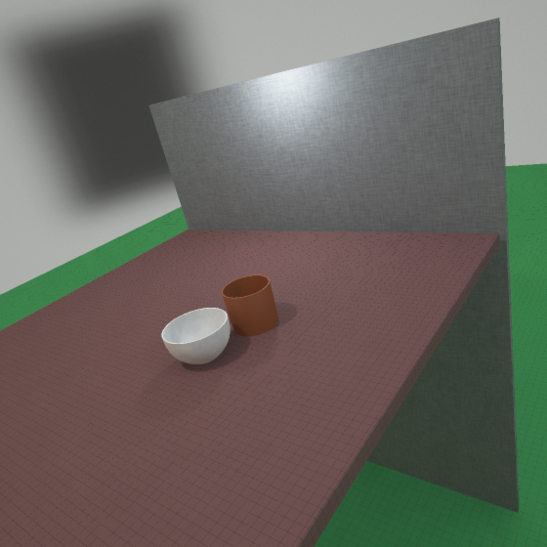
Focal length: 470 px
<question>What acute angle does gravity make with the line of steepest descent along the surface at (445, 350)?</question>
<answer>roughly 0 degrees</answer>
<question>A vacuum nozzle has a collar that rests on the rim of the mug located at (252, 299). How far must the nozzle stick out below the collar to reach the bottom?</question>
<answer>roughly 0.09 m</answer>
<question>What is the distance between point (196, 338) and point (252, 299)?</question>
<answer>roughly 0.14 m</answer>
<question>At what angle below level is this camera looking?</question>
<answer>roughly 23 degrees</answer>
